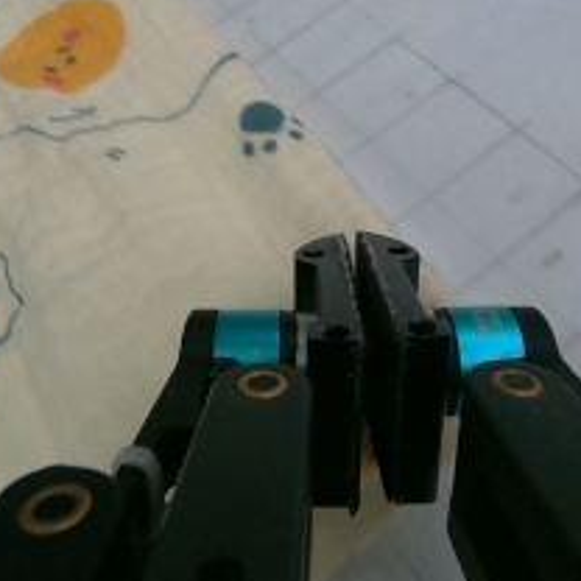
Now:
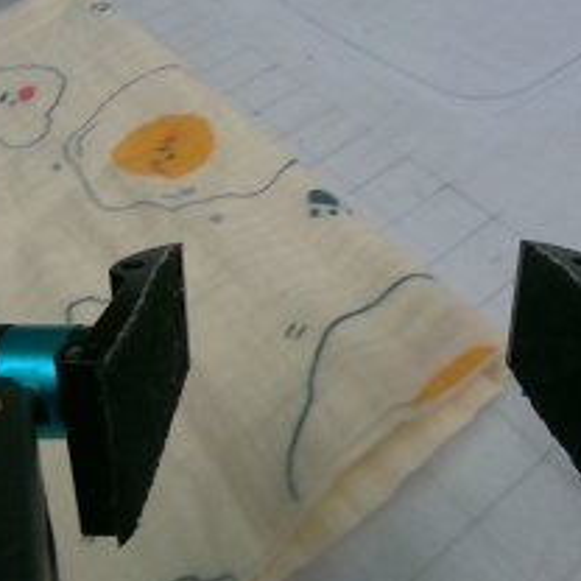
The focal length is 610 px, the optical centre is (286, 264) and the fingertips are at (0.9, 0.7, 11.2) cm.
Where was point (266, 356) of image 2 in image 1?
[165, 362]
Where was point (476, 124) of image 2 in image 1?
out of view
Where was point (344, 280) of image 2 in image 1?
[282, 257]
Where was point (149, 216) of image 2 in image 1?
[32, 148]
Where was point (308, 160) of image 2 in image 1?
[258, 50]
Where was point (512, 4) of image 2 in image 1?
out of view
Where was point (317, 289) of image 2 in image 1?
[244, 271]
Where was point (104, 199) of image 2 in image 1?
out of view
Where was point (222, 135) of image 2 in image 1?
[135, 26]
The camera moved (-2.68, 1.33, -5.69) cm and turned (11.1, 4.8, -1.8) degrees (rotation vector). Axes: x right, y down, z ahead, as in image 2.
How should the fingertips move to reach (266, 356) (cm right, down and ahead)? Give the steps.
Same point in image 1: (165, 362)
Lens distortion: small
Corrected for the turn = (165, 362) rotated by (-11.1, -4.8, 1.8) degrees = (98, 487)
Shift in x = 98 - 266 = -168 px
Pixels from centre = 98 - 286 = -188 px
Depth = (focal length · move right - pixels from centre · move ahead) / shift = (610 · (-2.68) - (-188) · (-5.69)) / (-168) = (-1634.8 - 1069.72) / (-168) = -2704.52 / (-168) = 16.1 cm
Right of the camera = (x - centre x) · depth / focal length = (266 - 286) · 16.1 / 610 = -0.5 cm
Down from the camera = (y - centre y) · depth / focal length = (356 - 264) · 16.1 / 610 = 2.4 cm
Offset = (right, down, depth) - fingertips = (-0.5, 2.4, 16.1) - (0.9, 0.7, 11.2) = (-1.4, 1.7, 4.9) cm
Is that point where the fingertips would close? no
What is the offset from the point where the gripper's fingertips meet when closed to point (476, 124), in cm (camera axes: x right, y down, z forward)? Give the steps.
Same point in image 1: out of view, so can't triangulate
Depth by eye ≈ 21.6 cm
Right of the camera = (x - centre x) · depth / focal length = (476 - 286) · 21.6 / 610 = 6.7 cm
Down from the camera = (y - centre y) · depth / focal length = (124 - 264) · 21.6 / 610 = -5.0 cm
Offset = (right, down, depth) - fingertips = (6.7, -5.0, 21.6) - (0.9, 0.7, 11.2) = (5.8, -5.7, 10.4) cm
Is that point where the fingertips would close? no
